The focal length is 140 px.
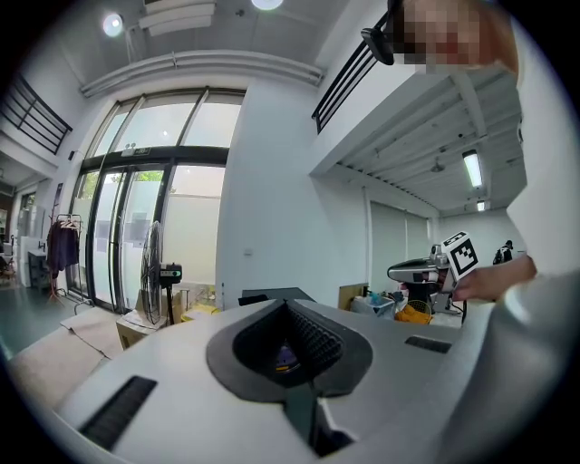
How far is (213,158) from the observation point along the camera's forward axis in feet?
5.282

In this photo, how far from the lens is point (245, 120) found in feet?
5.220

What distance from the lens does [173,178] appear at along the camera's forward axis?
153.1 cm

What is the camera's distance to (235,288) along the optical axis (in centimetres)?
141.3

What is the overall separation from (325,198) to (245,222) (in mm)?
1119

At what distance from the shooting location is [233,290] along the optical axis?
1405mm

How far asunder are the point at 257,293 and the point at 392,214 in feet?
9.788

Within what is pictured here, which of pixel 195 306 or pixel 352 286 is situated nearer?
pixel 195 306

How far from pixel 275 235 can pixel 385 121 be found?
1561 millimetres

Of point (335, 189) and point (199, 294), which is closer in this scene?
point (199, 294)

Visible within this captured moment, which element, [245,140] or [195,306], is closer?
[195,306]

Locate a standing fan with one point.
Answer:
(151, 273)

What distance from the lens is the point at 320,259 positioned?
1.733 meters

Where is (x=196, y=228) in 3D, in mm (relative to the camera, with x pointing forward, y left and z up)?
(1585, 1182, 67)

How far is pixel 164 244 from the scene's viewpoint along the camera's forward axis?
144.7 cm

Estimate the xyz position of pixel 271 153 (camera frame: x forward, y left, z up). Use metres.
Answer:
(1.658, 0.215, 1.067)

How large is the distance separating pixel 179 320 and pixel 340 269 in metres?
2.092

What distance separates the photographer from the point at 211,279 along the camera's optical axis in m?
1.566
